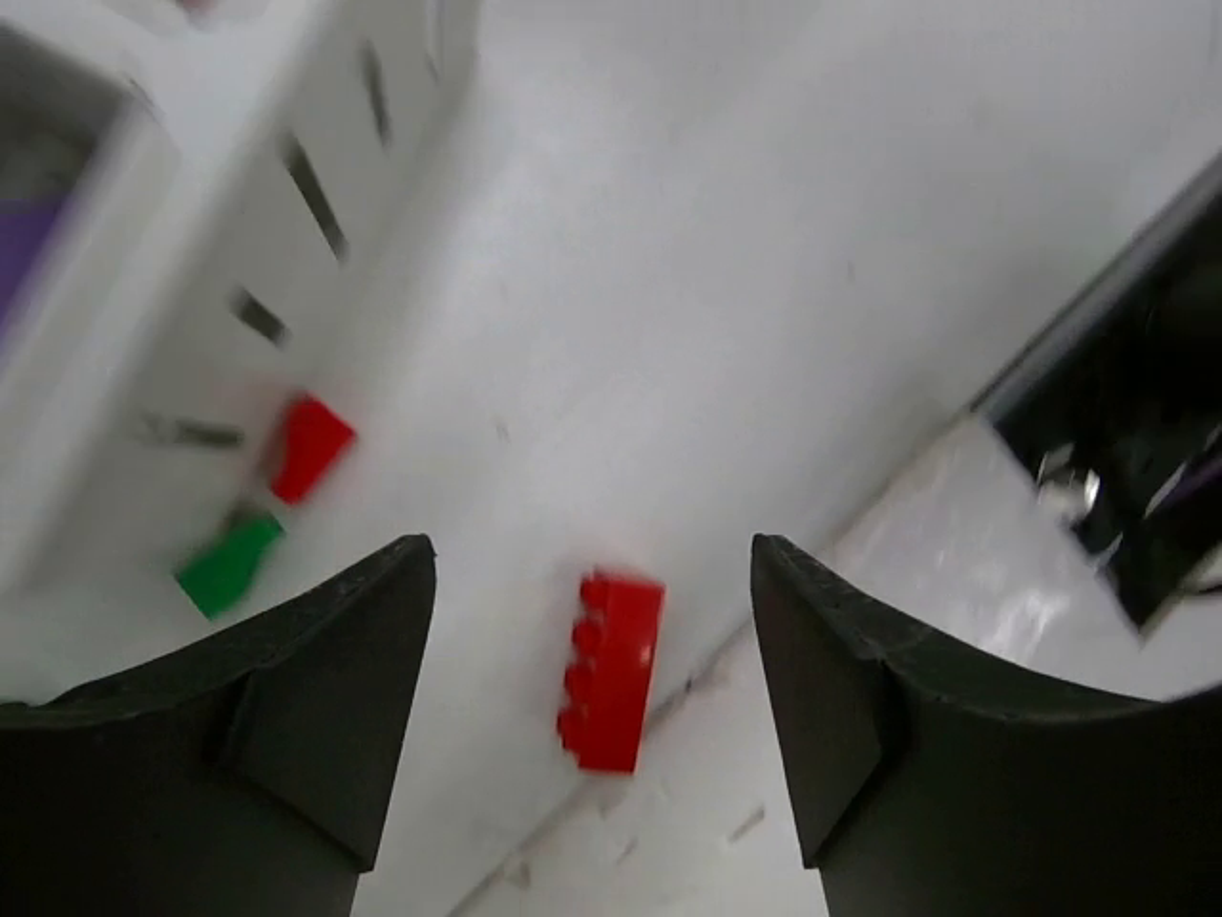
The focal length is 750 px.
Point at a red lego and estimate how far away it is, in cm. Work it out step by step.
Location: (600, 725)
Edges: (592, 771), (624, 577)
Apparent size = √((624 − 592)² + (771 − 577)²) = 197 px
Real size ≈ 6.4 cm
Distance from the camera = focal length × real size / apparent size = 750 × 6.4 / 197 = 24.4 cm
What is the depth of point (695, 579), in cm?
28.1
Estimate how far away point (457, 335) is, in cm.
26.4
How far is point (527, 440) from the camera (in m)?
0.269
